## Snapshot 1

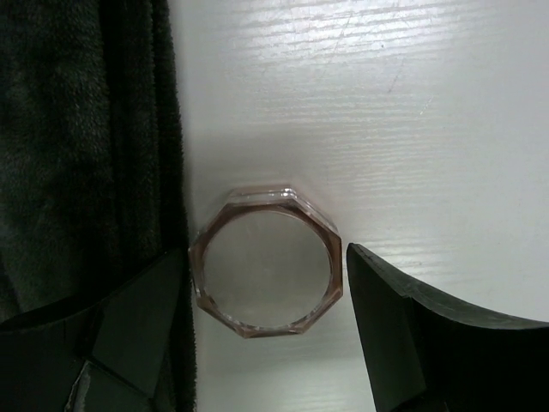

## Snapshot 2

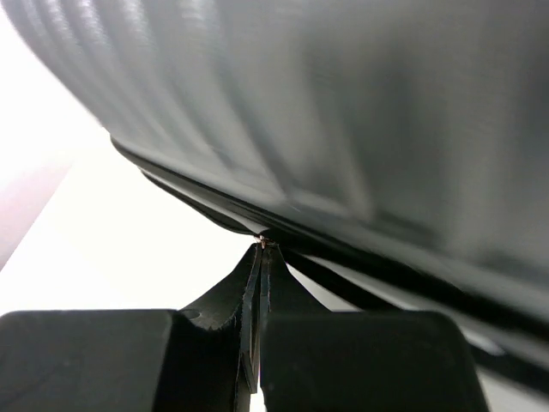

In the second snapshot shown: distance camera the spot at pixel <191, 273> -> Around 296 millimeters
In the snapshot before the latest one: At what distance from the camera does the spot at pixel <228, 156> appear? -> Around 155 millimeters
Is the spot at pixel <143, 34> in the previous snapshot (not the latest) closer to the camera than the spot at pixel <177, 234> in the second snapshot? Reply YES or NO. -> YES
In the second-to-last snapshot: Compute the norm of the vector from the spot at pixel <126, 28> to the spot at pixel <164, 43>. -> Around 14 millimeters
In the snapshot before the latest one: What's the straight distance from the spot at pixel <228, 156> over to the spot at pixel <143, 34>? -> Around 58 millimeters
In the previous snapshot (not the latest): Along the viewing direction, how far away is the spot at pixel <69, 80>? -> Around 115 millimeters
